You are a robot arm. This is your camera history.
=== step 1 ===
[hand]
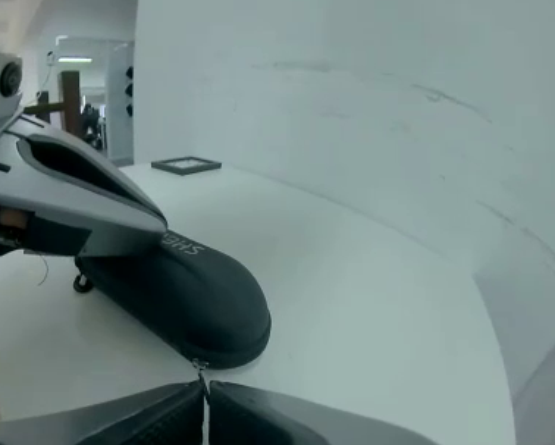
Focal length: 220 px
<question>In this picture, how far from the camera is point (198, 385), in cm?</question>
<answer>8.2 cm</answer>
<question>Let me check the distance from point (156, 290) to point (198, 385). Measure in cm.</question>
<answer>5.8 cm</answer>
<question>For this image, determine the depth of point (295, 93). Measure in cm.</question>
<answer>51.0 cm</answer>
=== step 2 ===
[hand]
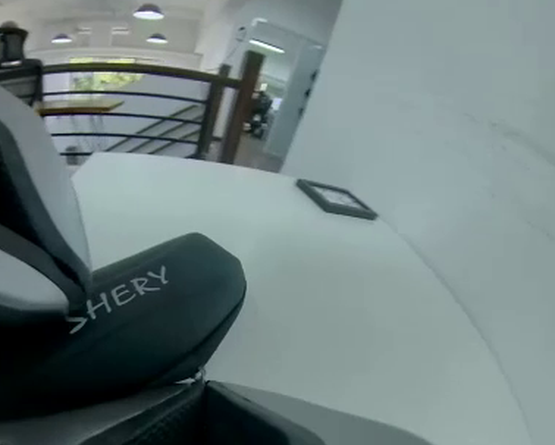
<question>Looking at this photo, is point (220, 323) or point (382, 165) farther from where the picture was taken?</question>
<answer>point (382, 165)</answer>
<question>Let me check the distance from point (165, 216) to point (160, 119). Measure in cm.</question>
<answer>189.2 cm</answer>
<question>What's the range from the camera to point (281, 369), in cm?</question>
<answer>12.8 cm</answer>
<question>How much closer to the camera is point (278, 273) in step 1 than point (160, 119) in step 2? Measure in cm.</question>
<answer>145.7 cm</answer>
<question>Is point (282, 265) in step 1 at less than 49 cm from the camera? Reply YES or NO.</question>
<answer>YES</answer>
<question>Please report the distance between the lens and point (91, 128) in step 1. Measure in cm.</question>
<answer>352.1 cm</answer>
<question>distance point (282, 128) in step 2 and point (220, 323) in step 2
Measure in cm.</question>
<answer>488.3 cm</answer>
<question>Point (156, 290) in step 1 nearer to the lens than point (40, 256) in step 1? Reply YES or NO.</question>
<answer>YES</answer>
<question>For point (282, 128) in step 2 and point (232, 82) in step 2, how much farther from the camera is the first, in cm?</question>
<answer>287.5 cm</answer>
